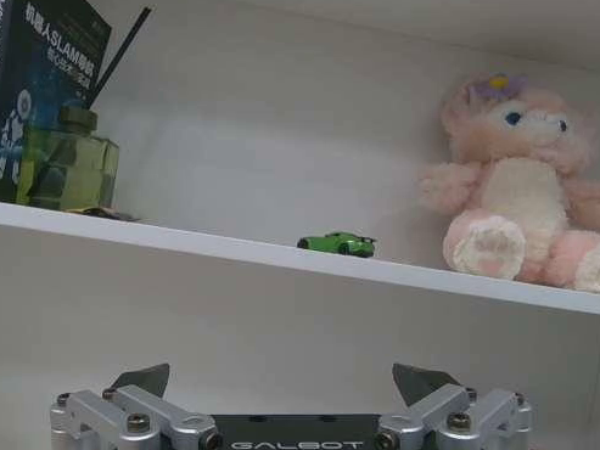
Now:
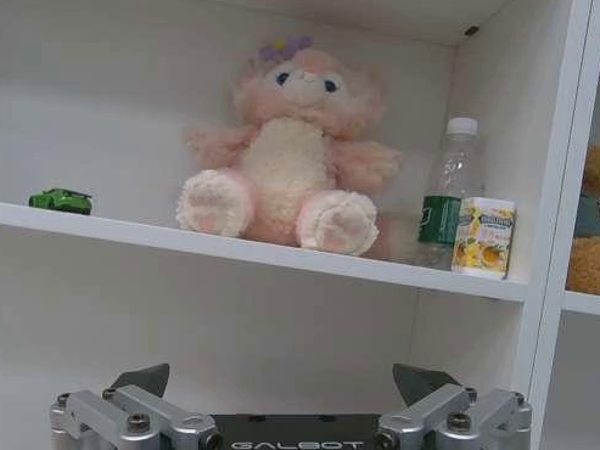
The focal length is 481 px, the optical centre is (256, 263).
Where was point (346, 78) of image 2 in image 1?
[569, 116]
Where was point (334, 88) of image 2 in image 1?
[565, 127]
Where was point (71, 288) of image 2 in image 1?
[276, 321]
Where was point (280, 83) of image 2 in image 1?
[511, 122]
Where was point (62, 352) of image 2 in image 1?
[268, 383]
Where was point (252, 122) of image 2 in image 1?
[479, 160]
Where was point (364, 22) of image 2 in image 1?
[564, 58]
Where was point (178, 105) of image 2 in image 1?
[380, 139]
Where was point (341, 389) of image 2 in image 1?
[533, 416]
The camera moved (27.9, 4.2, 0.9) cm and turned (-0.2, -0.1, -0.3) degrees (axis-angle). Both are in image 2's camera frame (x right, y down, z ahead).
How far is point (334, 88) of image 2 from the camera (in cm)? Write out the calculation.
Same point in image 1: (565, 127)
Lens distortion: small
With the camera's turn undone = (565, 127) rotated by (0.2, 0.1, 0.3) degrees = (567, 127)
Shift in x = 567 - 334 = 233 px
Pixels from centre = 567 - 256 = 311 px
Depth = (focal length * move right - pixels from centre * move ahead) / shift = (481 * 27.9 - 311 * 0.9) / 233 = (13419.9 - 279.9) / 233 = 13140 / 233 = 56.4 cm
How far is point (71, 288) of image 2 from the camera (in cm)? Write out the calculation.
Same point in image 1: (276, 321)
Lens distortion: small
With the camera's turn undone = (276, 321) rotated by (0.2, 0.1, 0.3) degrees = (277, 319)
Shift in x = 277 - 71 = 206 px
Pixels from centre = 277 - 256 = 21 px
Depth = (focal length * move right - pixels from centre * move ahead) / shift = (481 * 27.9 - 21 * 0.9) / 206 = (13419.9 - 18.9) / 206 = 13401 / 206 = 65.1 cm
